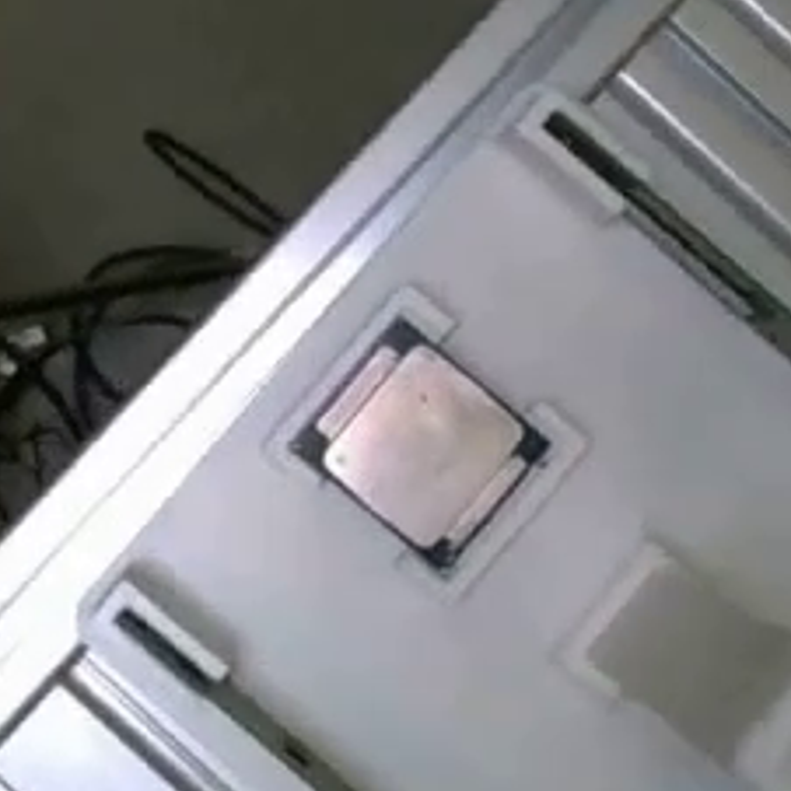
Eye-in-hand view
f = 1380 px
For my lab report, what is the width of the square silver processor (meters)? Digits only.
0.05
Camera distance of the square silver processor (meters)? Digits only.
0.35
